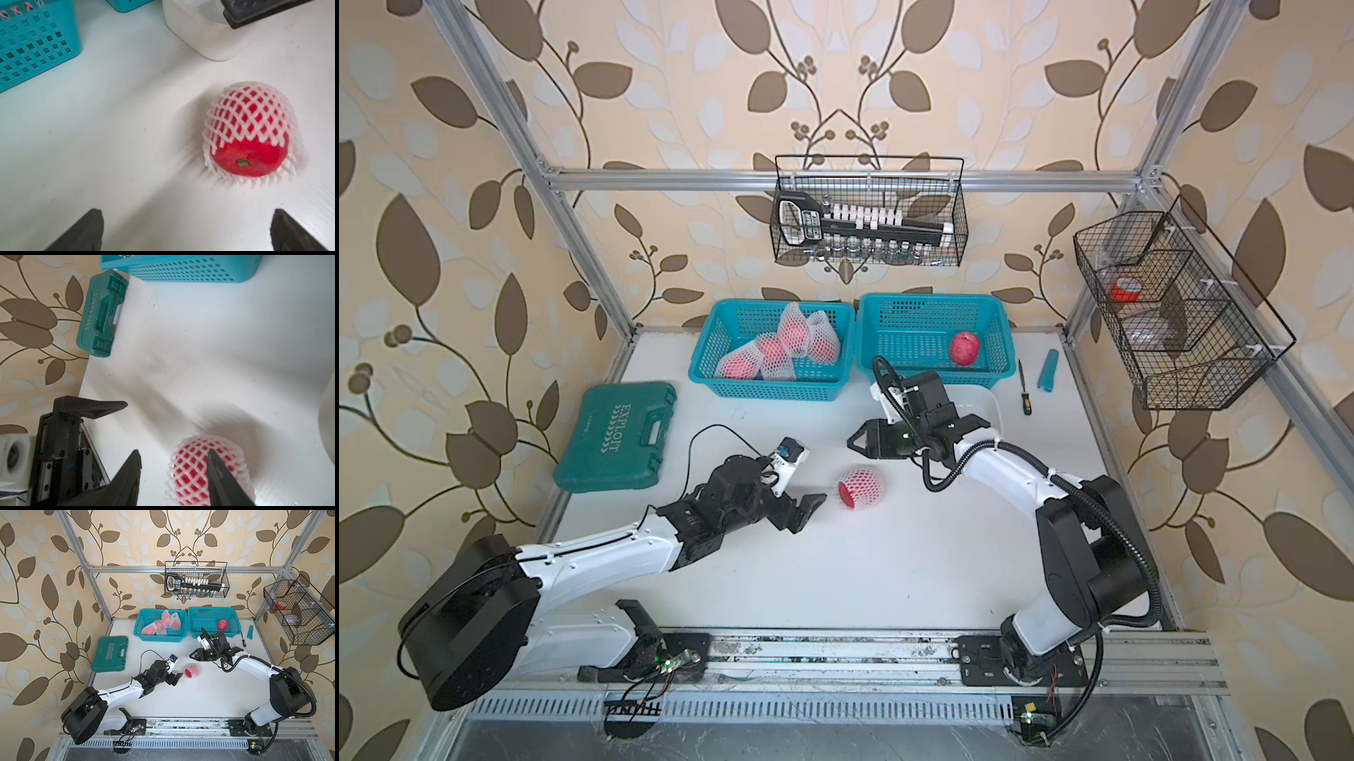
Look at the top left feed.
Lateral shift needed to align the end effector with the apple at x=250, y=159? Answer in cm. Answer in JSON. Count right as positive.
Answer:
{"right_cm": 5.0}
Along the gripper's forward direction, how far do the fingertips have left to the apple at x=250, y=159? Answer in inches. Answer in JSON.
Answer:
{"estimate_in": 2.1}
